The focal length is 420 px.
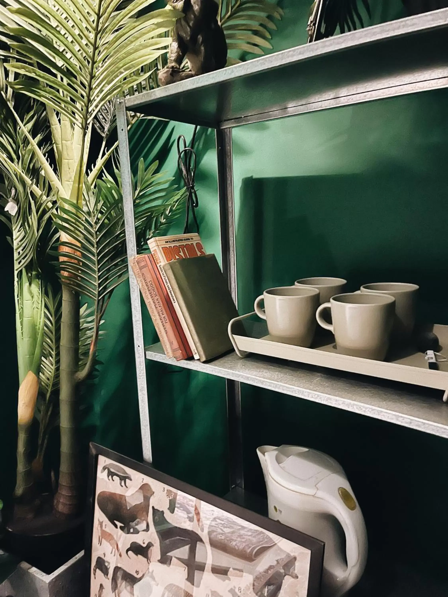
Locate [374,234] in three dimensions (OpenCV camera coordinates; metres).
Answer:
(0.36, -0.15, 1.03)

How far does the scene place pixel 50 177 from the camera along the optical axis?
113cm

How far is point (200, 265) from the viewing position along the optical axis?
3.11 ft

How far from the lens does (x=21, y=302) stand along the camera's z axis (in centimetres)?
120

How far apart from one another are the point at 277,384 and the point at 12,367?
3.42 feet

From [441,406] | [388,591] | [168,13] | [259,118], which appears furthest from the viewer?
[259,118]

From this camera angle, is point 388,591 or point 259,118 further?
point 259,118

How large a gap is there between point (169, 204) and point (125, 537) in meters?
0.86

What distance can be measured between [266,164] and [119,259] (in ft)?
1.60

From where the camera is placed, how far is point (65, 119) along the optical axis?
118 cm

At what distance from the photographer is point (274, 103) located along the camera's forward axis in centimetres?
100

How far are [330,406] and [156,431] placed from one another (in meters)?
0.72

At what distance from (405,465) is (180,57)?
1050mm

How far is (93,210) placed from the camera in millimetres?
1131

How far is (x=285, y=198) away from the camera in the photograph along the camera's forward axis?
1161 millimetres

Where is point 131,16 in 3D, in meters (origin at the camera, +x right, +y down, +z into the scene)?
(-0.29, -0.88, 1.32)

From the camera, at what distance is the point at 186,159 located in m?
1.32

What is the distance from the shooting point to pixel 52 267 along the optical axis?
1.22 metres

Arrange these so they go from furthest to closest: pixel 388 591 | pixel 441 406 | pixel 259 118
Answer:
pixel 259 118
pixel 388 591
pixel 441 406

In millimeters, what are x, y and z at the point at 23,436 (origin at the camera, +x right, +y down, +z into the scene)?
(-574, 395, 1216)

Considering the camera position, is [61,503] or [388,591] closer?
[388,591]

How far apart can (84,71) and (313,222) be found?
65cm

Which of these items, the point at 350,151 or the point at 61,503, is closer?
the point at 350,151
